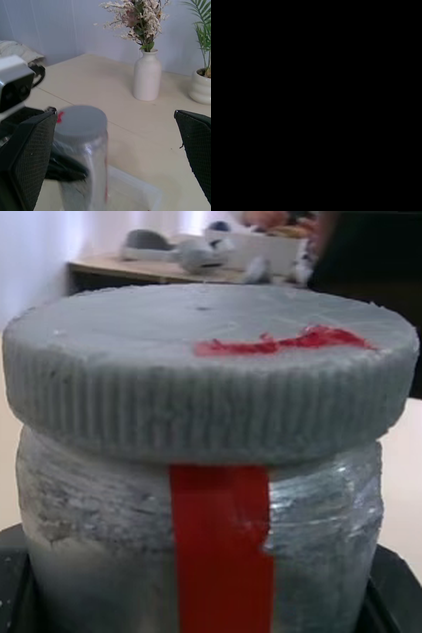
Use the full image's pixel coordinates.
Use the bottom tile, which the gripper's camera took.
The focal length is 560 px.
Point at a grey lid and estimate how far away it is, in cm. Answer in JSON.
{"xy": [211, 370], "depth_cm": 5.3}
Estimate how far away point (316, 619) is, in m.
0.06
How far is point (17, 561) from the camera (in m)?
0.07
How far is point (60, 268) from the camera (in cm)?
107.6
